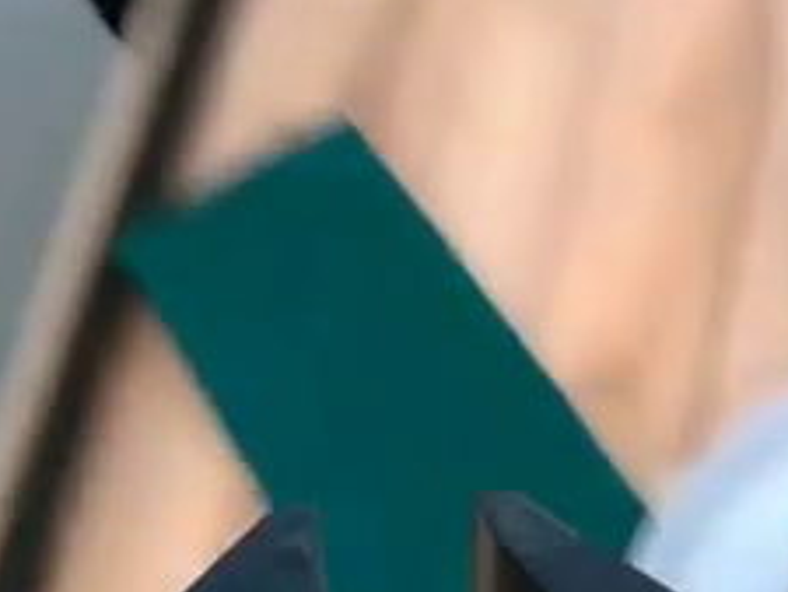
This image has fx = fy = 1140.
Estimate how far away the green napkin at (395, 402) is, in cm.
44.7
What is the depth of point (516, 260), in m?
0.47
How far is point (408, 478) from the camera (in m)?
0.43
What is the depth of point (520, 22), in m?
0.51
